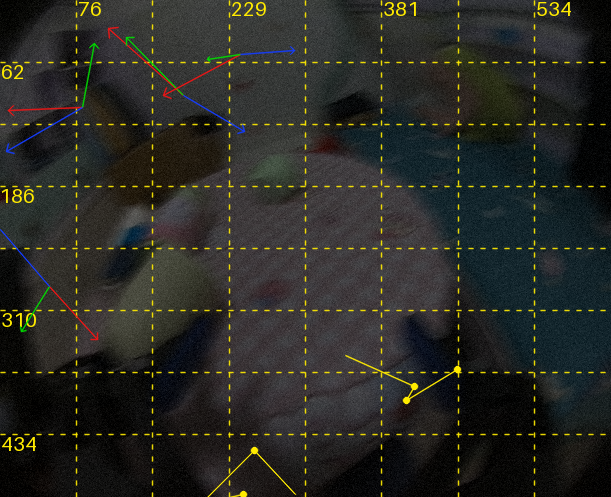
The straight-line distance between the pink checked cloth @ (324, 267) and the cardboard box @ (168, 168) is 998 millimetres.
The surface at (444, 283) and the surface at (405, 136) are 1181 millimetres apart.
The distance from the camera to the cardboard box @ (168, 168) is 890 millimetres.
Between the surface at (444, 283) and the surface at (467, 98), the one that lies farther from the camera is the surface at (467, 98).
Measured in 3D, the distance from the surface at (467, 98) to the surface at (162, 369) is 1432 millimetres.
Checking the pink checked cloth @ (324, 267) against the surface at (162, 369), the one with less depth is the surface at (162, 369).
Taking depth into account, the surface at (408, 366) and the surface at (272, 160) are 281 millimetres apart.
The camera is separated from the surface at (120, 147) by 914 millimetres.
